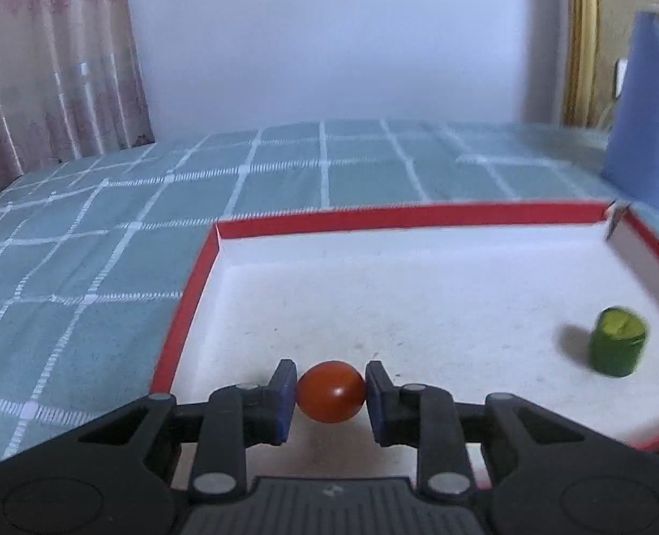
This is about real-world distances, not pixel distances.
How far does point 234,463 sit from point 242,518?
1.6cm

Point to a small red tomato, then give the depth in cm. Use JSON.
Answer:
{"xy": [331, 392], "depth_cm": 13.4}

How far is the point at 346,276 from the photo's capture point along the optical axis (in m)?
0.258

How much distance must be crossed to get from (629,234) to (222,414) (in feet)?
1.028

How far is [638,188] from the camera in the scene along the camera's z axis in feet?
1.134

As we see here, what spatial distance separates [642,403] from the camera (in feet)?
0.513

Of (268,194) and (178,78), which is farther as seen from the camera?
(178,78)

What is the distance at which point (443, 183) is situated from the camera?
378mm

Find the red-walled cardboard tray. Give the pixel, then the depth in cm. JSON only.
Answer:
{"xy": [398, 212], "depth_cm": 26.6}

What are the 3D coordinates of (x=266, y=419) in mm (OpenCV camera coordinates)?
(-16, 38, 95)

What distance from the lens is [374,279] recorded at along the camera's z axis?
0.255m

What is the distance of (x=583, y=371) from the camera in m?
0.181

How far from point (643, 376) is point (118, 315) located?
0.331 m

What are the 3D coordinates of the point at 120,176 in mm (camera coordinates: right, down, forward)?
(-266, -116, 451)

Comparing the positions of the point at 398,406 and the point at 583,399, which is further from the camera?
the point at 583,399

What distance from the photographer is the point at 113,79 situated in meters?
1.029

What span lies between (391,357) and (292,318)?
0.063m

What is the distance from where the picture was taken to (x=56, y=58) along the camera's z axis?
80.4 cm

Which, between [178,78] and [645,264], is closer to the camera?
[645,264]
